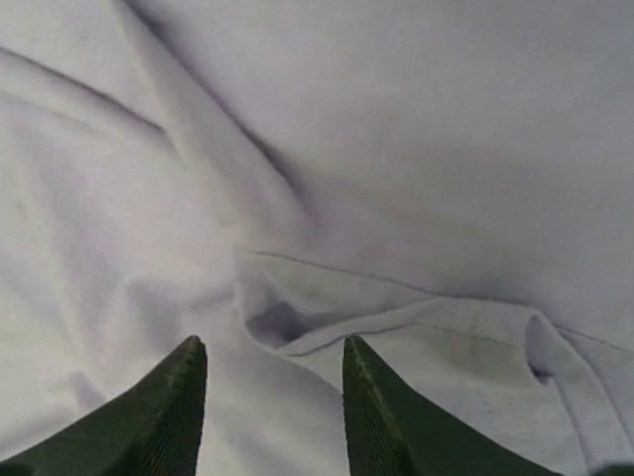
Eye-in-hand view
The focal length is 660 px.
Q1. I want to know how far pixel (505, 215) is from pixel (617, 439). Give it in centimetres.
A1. Best guess: 6.6 centimetres.

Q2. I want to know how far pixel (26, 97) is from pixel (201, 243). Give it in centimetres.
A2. Best guess: 7.0 centimetres.

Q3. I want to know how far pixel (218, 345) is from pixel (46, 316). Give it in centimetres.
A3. Best guess: 7.6 centimetres.

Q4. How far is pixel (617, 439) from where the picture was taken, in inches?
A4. About 6.7 inches.

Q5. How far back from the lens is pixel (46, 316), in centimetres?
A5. 24.4 centimetres from the camera.

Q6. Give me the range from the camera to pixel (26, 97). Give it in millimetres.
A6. 199 millimetres or so.

